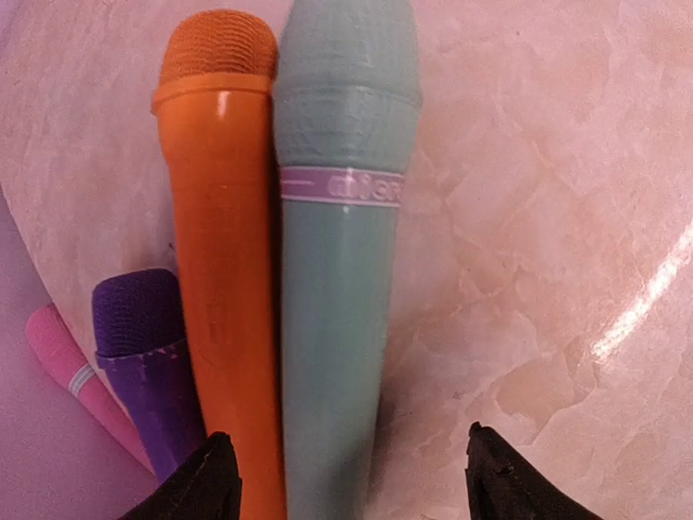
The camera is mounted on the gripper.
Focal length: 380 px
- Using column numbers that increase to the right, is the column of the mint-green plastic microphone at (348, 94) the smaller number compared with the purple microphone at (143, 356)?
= no
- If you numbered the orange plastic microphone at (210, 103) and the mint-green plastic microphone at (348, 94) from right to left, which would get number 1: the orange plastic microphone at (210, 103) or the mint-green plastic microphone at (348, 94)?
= the mint-green plastic microphone
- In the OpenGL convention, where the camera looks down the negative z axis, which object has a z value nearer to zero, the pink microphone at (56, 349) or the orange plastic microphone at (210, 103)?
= the orange plastic microphone
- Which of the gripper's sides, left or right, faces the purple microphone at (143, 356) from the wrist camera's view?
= left
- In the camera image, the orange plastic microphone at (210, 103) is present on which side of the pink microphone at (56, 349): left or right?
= right
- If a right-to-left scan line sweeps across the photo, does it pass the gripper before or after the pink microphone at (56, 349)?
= before
